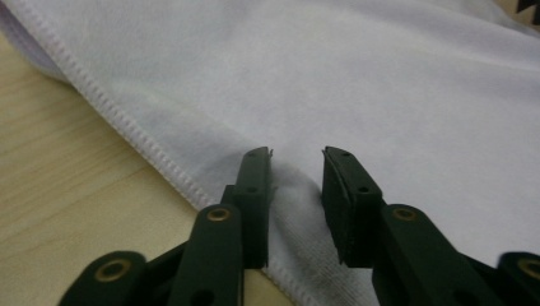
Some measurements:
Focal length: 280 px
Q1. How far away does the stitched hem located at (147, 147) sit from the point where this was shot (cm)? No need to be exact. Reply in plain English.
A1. Measured from the camera, the stitched hem located at (147, 147) is 9 centimeters away.

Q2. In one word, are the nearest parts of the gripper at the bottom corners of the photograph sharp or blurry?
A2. Blurry

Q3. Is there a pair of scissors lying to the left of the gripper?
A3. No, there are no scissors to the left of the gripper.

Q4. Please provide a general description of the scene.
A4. A pale, whitish cloth with a stitched edge is spread over a light surface with a wood-grain appearance. Two dark gripper fingers with brass-coloured fasteners extend from the bottom of the view, and the fabric is bunched into a raised fold between them.

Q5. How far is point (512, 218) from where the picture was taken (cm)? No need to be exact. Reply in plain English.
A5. The estimated depth of point (512, 218) from the camera is 15 centimeters.

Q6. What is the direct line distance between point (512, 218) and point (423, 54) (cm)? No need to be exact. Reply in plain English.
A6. The segment joining point (512, 218) and point (423, 54) has a length of 12 centimeters.

